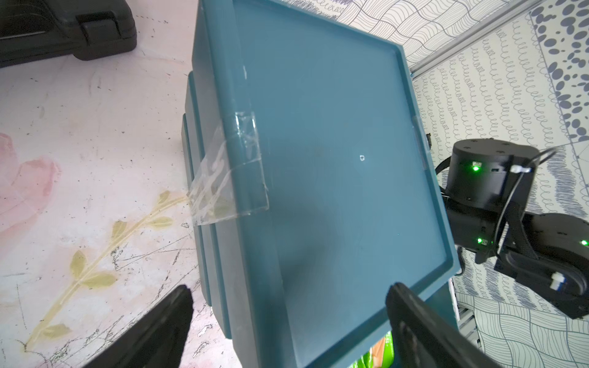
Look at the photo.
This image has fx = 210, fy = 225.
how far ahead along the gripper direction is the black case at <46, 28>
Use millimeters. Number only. 194
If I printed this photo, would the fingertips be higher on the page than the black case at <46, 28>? no
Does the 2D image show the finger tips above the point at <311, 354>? yes
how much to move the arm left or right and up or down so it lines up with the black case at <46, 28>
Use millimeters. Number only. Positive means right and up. -253, +122
